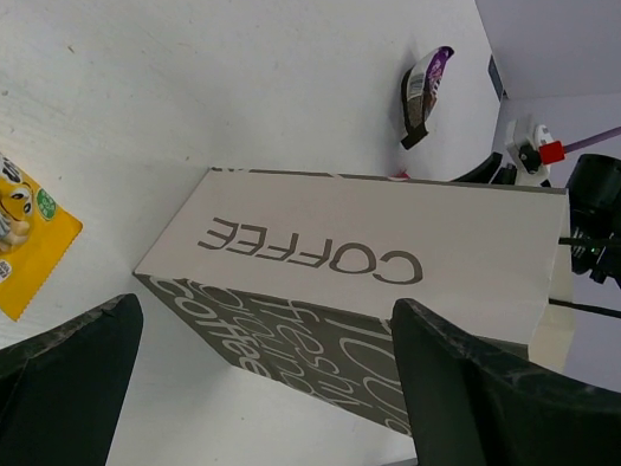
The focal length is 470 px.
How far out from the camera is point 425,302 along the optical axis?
20.3 centimetres

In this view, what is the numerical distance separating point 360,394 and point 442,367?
0.613ft

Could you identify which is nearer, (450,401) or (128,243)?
(450,401)

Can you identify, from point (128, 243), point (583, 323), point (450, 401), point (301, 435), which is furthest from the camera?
point (583, 323)

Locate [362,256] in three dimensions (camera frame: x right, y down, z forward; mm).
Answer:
(25, 11, 230)

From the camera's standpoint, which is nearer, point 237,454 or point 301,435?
point 237,454

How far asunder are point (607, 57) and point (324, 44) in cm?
61.5

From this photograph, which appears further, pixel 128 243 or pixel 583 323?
pixel 583 323

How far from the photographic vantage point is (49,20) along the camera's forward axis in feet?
0.750

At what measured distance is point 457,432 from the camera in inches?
3.67

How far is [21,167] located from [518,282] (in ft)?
0.780

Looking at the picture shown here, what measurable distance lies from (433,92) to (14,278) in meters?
0.479

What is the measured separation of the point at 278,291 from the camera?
231mm

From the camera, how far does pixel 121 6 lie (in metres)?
0.260

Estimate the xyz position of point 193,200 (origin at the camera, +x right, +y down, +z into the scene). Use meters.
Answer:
(-0.079, -0.022, 0.310)

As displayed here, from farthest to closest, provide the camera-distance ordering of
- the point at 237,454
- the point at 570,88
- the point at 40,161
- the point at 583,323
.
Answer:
the point at 570,88
the point at 583,323
the point at 237,454
the point at 40,161

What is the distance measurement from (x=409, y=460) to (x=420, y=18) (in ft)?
2.101

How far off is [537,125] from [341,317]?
1.123 ft

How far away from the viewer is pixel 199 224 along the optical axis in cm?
29.3

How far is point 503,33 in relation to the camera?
803 mm

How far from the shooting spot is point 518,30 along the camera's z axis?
0.789 metres

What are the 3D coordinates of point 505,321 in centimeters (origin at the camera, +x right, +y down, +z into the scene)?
(7.7, 3.5, 18.7)

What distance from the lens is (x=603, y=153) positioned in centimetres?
86.2
